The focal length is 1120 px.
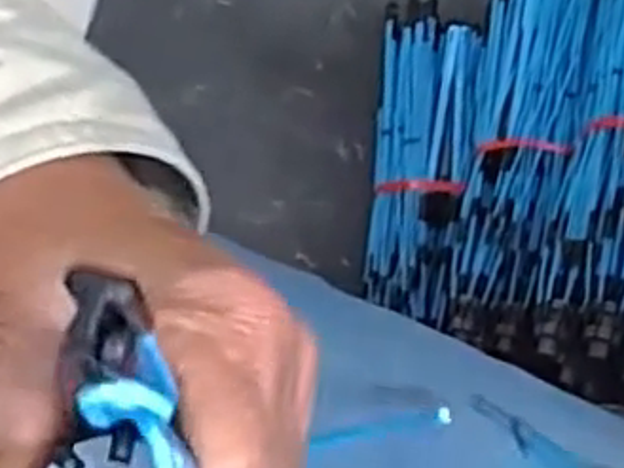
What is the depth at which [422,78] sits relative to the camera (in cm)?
96.2

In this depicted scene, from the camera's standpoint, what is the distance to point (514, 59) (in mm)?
867

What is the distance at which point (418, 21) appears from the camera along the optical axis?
37.35 inches

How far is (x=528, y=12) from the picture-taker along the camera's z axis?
34.42 inches

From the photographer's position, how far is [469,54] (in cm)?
93.5

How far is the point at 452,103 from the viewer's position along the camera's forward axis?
36.61 inches

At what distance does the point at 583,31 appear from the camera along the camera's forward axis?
0.822 meters

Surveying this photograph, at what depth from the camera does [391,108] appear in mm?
978

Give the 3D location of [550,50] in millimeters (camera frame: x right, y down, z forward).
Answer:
(183, -142, 848)

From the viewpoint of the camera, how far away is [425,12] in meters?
0.958
